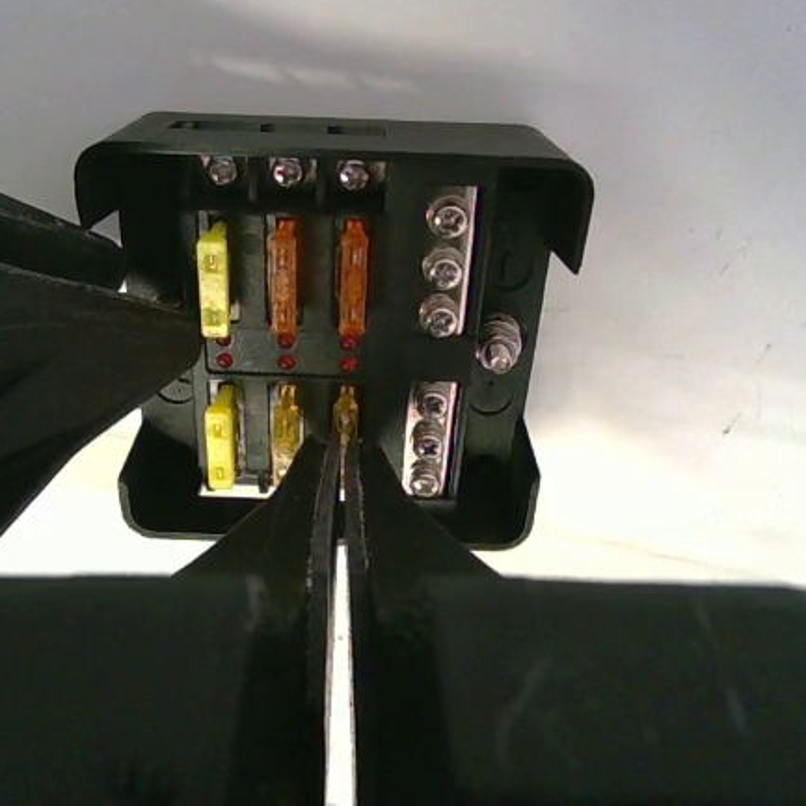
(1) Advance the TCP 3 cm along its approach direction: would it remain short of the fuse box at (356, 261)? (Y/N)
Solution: N
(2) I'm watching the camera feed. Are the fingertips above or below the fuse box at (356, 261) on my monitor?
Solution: below
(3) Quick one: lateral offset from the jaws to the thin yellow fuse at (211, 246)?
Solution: left by 2.0 cm
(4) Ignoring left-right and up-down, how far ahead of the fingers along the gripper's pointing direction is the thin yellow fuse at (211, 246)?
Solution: about 2.0 cm
